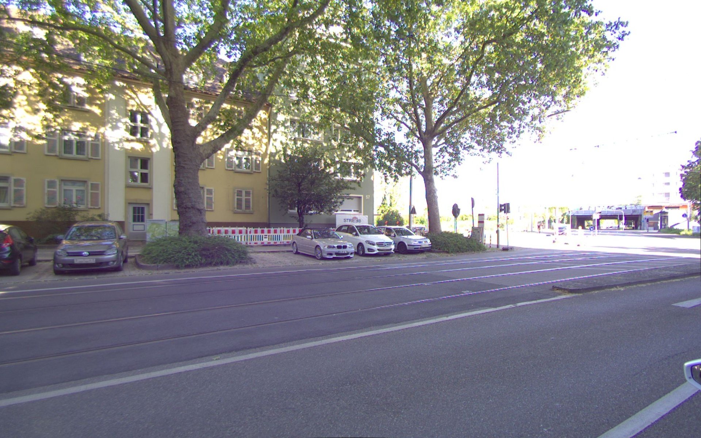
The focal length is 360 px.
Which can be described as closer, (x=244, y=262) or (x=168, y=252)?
(x=168, y=252)

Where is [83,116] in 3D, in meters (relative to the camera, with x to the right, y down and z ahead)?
(-16.48, -6.17, 21.94)

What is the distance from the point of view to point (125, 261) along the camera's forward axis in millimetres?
13600

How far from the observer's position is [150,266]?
12.2 metres

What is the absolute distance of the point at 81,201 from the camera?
72.9 feet

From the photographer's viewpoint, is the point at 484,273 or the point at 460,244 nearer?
the point at 484,273

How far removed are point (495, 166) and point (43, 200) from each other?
27953 millimetres

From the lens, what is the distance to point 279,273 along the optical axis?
10.2 meters

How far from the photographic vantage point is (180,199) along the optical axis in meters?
14.1

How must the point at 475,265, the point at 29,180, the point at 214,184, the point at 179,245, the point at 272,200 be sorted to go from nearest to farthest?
the point at 475,265 < the point at 179,245 < the point at 29,180 < the point at 214,184 < the point at 272,200

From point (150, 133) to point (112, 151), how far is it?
97.5 inches

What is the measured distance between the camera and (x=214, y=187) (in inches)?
1026

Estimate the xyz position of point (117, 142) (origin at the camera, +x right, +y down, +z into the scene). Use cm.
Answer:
(-1491, -481, 2268)

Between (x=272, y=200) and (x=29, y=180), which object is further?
(x=272, y=200)

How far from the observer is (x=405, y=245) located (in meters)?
19.1

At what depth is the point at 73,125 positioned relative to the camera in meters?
21.7

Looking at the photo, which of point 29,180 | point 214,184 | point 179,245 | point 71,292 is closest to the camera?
point 71,292

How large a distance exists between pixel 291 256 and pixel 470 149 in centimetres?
2092

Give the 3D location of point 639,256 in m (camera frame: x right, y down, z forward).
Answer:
(12.43, 1.47, 15.58)

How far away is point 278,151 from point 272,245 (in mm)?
10045

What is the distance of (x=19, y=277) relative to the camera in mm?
10142

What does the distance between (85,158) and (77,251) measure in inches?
572

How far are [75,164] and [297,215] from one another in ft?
47.8
